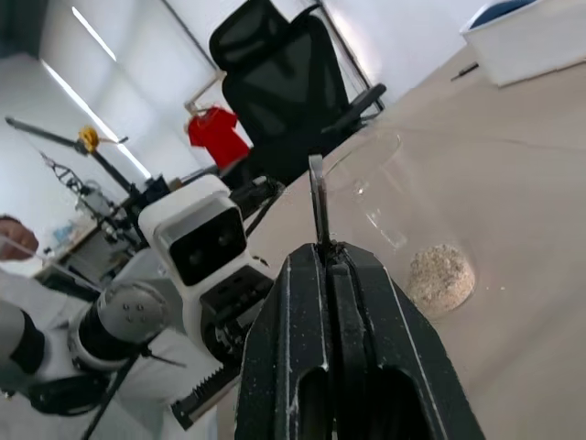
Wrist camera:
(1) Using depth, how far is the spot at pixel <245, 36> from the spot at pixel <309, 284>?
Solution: Around 46.3 in
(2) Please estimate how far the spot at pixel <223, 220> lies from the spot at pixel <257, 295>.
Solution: Around 1.8 in
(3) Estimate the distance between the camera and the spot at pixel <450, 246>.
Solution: Around 10.6 in
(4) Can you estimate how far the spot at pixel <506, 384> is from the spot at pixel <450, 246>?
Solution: Around 4.2 in
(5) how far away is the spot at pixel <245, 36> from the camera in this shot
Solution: Around 43.0 in
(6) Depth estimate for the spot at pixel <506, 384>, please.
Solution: Around 7.4 in
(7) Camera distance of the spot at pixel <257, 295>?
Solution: Around 8.0 in
